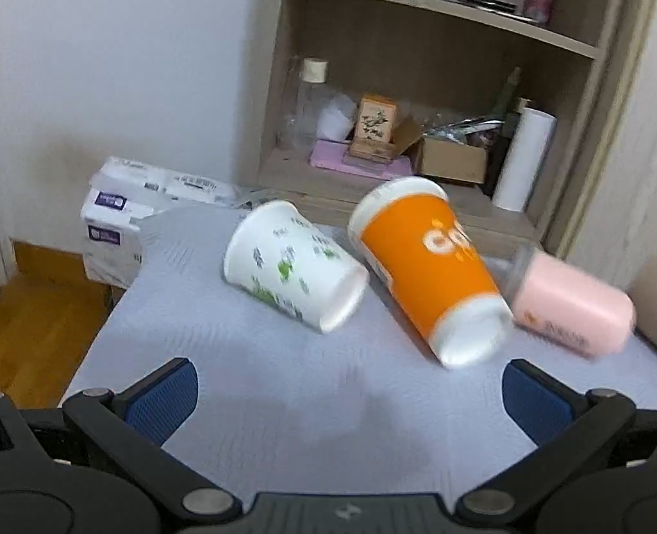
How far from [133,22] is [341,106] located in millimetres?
528

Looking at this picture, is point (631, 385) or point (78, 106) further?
point (78, 106)

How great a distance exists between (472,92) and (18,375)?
1.281 metres

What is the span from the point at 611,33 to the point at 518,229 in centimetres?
35.3

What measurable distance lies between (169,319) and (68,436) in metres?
0.241

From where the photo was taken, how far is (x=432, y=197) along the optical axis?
369mm

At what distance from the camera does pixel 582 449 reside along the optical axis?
2.74 inches

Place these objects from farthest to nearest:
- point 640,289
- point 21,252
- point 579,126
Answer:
point 21,252
point 579,126
point 640,289

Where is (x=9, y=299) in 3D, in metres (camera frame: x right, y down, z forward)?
(-0.992, 0.107, 1.250)

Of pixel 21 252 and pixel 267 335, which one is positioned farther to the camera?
pixel 21 252

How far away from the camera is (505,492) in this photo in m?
0.062

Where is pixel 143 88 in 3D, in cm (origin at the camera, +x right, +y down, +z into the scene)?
(-43.3, -40.9, 100.0)

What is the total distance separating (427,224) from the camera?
13.51 inches

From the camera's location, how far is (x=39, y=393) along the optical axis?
3.360 ft

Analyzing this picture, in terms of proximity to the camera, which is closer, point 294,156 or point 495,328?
point 495,328

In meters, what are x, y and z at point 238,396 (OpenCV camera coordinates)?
(-0.054, 0.077, 0.274)

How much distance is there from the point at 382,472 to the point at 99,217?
30.12 inches

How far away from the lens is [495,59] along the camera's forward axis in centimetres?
83.6

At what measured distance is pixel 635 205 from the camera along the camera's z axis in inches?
24.59

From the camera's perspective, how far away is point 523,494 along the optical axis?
2.39 inches

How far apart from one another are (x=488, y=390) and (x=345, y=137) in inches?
25.58

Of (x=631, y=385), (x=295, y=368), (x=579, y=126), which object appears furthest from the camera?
(x=579, y=126)

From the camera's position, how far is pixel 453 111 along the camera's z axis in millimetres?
906
